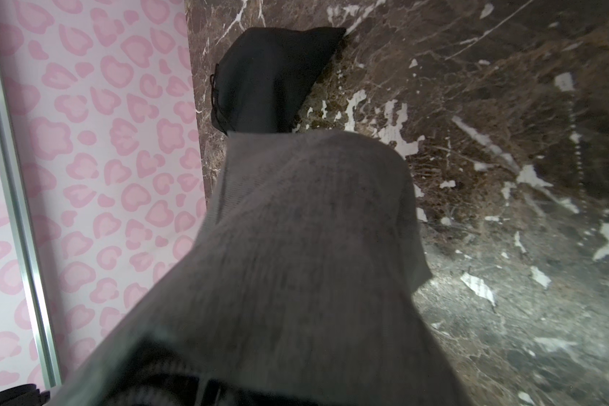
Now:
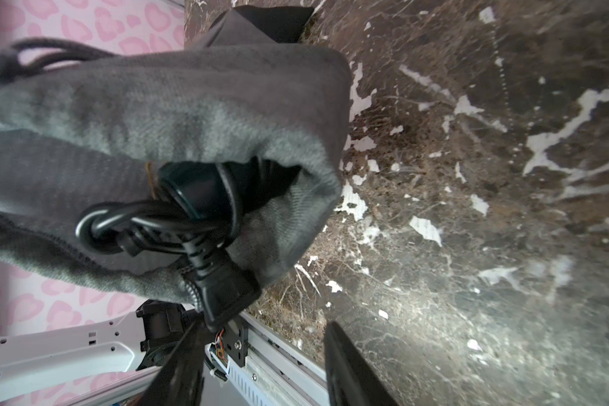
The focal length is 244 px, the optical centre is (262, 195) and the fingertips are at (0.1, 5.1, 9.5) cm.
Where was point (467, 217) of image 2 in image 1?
[525, 285]
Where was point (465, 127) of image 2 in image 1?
[528, 198]
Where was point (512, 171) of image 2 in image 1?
[580, 254]
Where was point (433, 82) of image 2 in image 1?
[492, 143]
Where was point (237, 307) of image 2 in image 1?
out of view
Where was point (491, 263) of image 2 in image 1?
[550, 333]
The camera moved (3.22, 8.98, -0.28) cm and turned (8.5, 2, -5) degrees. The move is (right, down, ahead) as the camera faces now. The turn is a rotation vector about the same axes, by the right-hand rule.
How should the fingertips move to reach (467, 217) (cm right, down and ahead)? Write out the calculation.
Same point in image 1: (525, 285)
Lens distortion: small
With the camera's turn undone = (525, 285) rotated by (-8.5, -2, 5) degrees = (515, 348)
Disparity in y = 348 - 217 = 131 px
Pixels from centre = 348 - 195 = 153 px
Depth = (focal length × move down - pixels from centre × move ahead) / disparity = (244 × 8.98 - 153 × (-0.28)) / 131 = (2191.12 - (-42.84)) / 131 = 2233.96 / 131 = 17.1 cm
Right of the camera = (x - centre x) × depth / focal length = (467 - 262) × 17.1 / 244 = 14.4 cm
Down from the camera = (y - centre y) × depth / focal length = (217 - 195) × 17.1 / 244 = 1.5 cm
From the fingertips = (right, down, depth) - fingertips = (14.4, 1.5, 17.1) - (0.1, 5.1, 9.5) = (14.3, -3.6, 7.6) cm
Would the fingertips close on that exact spot? no
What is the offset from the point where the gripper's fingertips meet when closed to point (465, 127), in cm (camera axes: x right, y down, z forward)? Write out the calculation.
Same point in image 1: (528, 198)
Lens distortion: small
With the camera's turn undone = (528, 198) rotated by (-8.5, -2, 5) degrees = (512, 256)
Disparity in y = 256 - 127 = 129 px
Pixels from centre = 256 - 195 = 61 px
Depth = (focal length × move down - pixels from centre × move ahead) / disparity = (244 × 8.98 - 61 × (-0.28)) / 129 = (2191.12 - (-17.08)) / 129 = 2208.2 / 129 = 17.1 cm
Right of the camera ≈ 14.2 cm
Down from the camera ≈ -4.4 cm
From the fingertips = (right, down, depth) - fingertips = (14.2, -4.4, 17.1) - (0.1, 5.1, 9.5) = (14.1, -9.5, 7.6) cm
Would the fingertips close on that exact spot? no
